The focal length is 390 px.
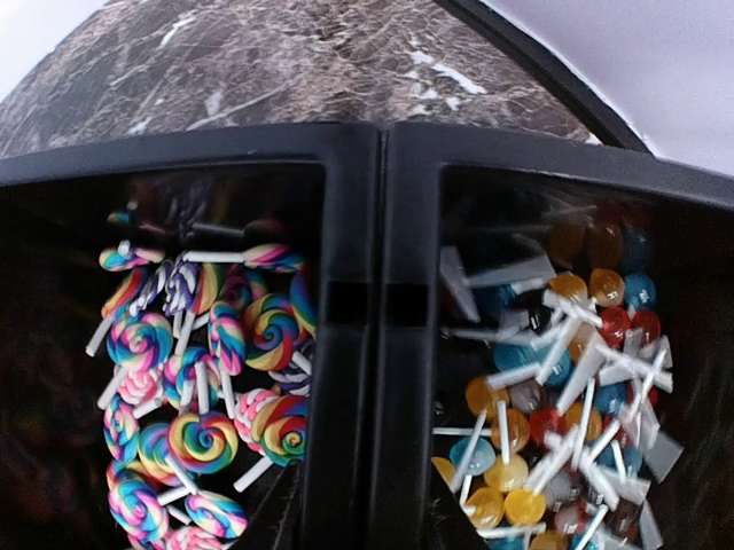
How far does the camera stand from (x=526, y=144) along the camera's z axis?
0.078 metres

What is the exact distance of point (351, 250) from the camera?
7.4 centimetres

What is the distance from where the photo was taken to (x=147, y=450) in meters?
0.117

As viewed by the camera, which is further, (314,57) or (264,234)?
(314,57)

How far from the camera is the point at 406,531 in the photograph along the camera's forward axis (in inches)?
2.39

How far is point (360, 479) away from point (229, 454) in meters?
0.073

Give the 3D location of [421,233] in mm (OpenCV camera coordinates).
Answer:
(13, -8, 75)

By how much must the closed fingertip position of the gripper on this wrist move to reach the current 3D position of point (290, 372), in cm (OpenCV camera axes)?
(-2.2, -2.0, 3.0)

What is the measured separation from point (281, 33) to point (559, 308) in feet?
0.589

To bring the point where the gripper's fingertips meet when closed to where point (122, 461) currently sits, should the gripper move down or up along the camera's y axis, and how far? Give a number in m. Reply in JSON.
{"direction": "down", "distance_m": 0.018}

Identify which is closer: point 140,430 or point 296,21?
point 140,430

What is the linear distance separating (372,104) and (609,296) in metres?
0.123

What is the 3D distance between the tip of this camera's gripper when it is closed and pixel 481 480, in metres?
0.049

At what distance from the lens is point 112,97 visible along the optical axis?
6.86 inches

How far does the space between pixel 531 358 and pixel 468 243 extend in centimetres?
4.6

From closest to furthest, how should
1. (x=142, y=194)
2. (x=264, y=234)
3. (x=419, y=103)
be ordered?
1. (x=142, y=194)
2. (x=264, y=234)
3. (x=419, y=103)

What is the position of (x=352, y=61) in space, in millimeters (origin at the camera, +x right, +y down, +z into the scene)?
(-2, -100, 166)

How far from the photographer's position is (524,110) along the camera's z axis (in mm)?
155

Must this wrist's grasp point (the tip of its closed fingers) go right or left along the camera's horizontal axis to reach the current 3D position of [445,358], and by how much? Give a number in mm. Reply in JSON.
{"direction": "right", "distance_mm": 30}

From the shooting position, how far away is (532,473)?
0.114 m

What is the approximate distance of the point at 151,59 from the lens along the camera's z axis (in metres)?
0.177

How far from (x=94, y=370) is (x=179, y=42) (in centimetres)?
17.5

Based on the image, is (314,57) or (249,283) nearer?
(249,283)

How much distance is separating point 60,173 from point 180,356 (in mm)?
72

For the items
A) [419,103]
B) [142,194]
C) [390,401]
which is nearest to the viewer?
[390,401]

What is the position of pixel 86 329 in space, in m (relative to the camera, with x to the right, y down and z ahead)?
(-0.110, 0.022, 0.133)

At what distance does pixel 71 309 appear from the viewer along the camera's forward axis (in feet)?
0.417
